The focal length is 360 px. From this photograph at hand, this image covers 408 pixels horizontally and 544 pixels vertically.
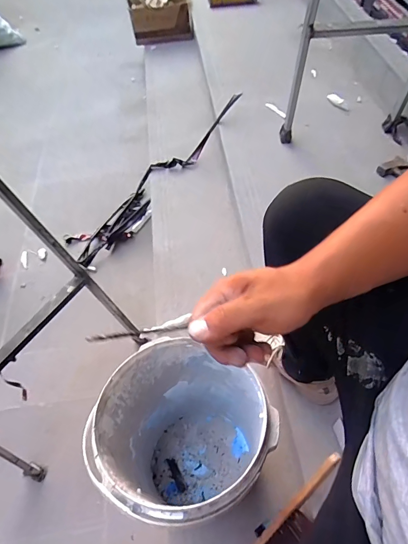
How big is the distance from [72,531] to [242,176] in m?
1.215

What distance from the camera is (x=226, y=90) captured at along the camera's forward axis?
1.583 metres

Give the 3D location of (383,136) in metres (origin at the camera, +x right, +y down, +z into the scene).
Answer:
(0.716, -0.528, 1.468)

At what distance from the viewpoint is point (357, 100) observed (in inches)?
62.45

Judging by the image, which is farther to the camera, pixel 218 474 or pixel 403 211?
pixel 218 474

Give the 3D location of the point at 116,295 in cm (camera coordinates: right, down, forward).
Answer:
(-32.9, 9.9, 139.2)

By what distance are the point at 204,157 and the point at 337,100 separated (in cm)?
60.1

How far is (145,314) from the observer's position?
139.7 centimetres

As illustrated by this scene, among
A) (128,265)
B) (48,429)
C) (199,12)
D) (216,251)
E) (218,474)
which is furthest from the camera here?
(199,12)

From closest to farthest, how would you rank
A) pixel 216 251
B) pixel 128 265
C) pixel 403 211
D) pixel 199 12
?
pixel 403 211
pixel 216 251
pixel 128 265
pixel 199 12

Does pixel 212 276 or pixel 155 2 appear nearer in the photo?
pixel 212 276

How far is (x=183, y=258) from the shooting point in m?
1.318

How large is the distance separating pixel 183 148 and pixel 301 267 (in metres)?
1.570

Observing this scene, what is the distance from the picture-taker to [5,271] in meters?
1.509

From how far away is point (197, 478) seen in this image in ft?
2.756

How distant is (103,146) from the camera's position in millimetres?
1869

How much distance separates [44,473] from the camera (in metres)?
1.013

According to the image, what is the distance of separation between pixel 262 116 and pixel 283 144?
17.3 centimetres

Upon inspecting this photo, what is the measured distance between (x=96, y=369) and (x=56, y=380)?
0.130m

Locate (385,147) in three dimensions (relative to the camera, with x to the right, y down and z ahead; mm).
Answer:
(721, -481, 1452)

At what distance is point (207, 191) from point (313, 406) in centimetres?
99.9

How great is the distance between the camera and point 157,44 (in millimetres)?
2107

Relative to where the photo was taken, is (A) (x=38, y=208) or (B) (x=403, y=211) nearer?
(B) (x=403, y=211)
